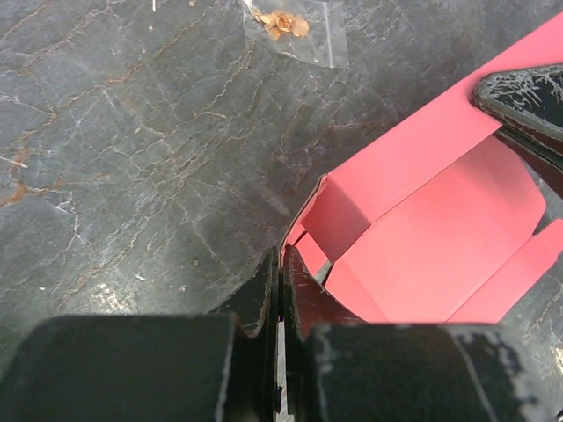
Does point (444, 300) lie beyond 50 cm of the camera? No
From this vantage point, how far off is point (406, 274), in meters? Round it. Its depth is about 0.21 m.
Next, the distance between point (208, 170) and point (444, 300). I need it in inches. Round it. Around 6 in.
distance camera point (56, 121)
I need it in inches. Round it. Point (56, 121) sits about 6 in away.
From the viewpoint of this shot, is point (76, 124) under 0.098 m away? No
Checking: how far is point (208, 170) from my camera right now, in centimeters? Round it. 18 cm.
